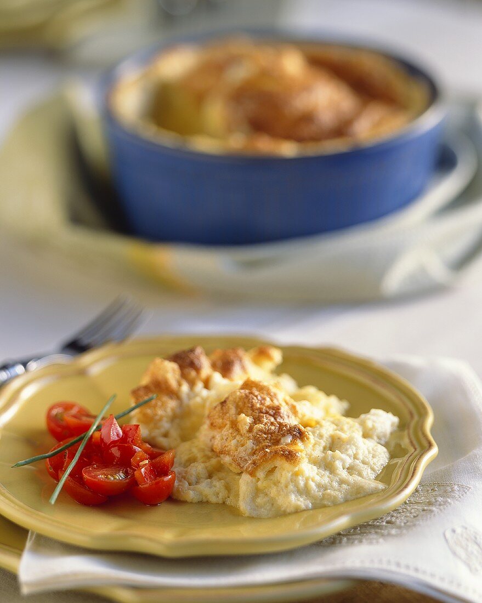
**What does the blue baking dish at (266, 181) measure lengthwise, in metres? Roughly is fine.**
It comes to about 0.22 metres.

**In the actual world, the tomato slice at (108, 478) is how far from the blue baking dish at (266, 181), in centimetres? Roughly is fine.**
The distance is about 30 centimetres.

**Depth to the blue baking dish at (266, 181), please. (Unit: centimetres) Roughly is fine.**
Around 84 centimetres.

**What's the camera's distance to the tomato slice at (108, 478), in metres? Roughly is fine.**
Looks like 0.61 metres.

